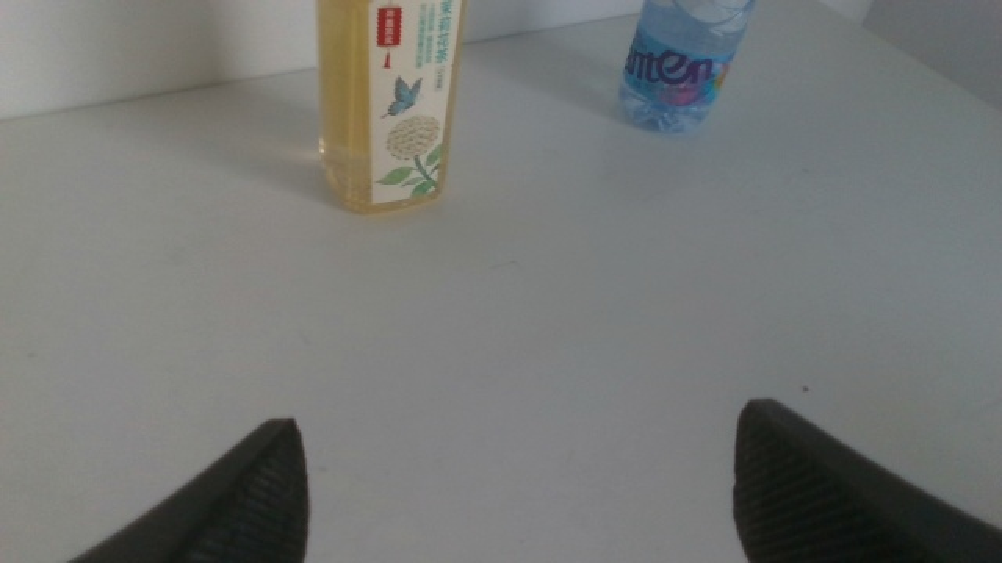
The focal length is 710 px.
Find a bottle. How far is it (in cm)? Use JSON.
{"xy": [392, 44], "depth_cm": 31.1}
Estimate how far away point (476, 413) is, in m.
0.304
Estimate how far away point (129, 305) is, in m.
0.319
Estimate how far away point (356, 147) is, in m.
0.351
